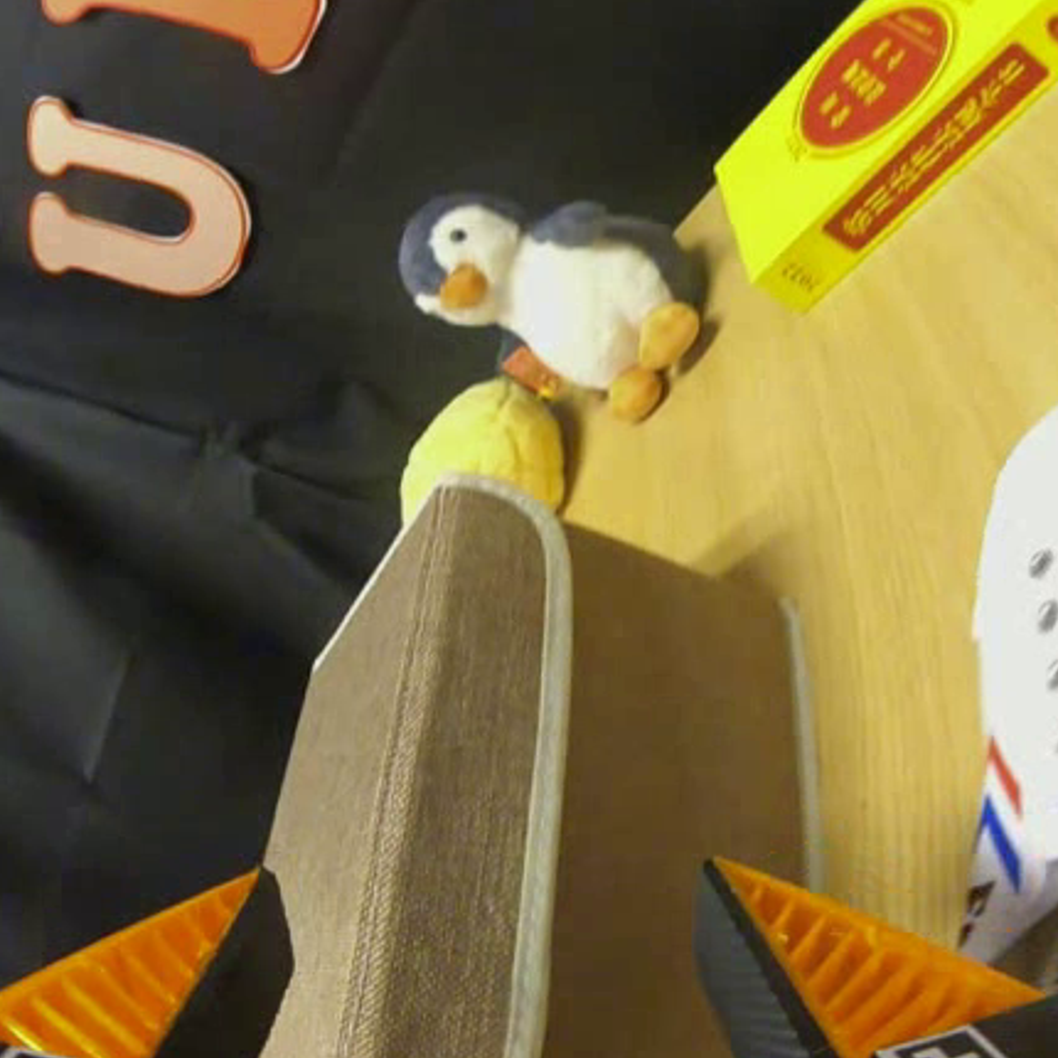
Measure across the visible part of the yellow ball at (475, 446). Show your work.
Actual size ≈ 11.9 cm
Opposite edges: (413, 451), (563, 441)
Size in the image = √((563 − 413)² + (451 − 441)²) = 150 px
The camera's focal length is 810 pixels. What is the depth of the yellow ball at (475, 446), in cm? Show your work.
Distance from the camera = focal length × actual size / size in the image = 810 × 11.9 / 150 = 64.3 cm
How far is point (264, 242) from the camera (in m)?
0.845
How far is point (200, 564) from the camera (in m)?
1.133
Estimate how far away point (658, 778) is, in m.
0.251
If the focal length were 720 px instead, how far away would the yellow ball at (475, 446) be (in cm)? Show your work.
Distance from the camera = focal length × actual size / size in the image = 720 × 11.9 / 150 = 57.1 cm
